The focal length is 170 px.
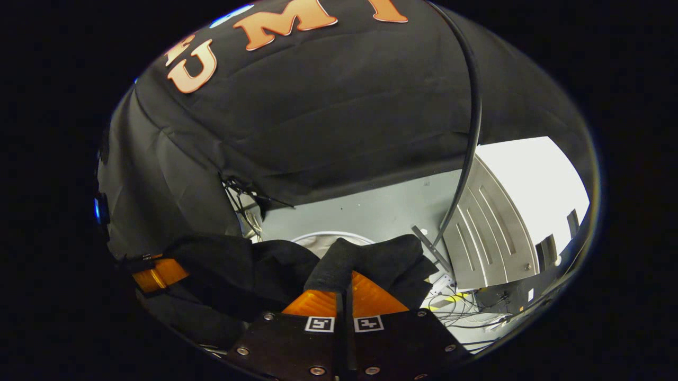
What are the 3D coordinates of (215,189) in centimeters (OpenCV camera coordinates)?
(-72.9, -3.2, 79.9)

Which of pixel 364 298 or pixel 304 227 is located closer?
pixel 364 298

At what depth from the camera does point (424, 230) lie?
0.770m

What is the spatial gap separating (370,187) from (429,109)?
0.624 meters

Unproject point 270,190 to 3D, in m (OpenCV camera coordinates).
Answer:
(-0.452, -0.028, 1.049)

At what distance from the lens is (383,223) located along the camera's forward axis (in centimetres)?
87.2

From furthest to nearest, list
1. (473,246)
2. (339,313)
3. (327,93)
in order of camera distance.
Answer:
1. (327,93)
2. (473,246)
3. (339,313)

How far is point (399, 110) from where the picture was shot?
2.185ft

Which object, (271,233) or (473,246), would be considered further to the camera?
(271,233)

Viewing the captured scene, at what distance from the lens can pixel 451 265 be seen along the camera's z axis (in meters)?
0.655

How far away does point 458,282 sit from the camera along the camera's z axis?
1.741 ft

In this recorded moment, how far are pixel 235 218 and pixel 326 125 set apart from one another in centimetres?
83.6

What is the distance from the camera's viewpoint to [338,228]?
0.935 m

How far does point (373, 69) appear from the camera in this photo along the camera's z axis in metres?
0.495

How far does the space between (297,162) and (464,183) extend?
2.536 ft

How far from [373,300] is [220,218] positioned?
1.043 m

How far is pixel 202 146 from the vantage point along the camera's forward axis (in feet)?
2.263
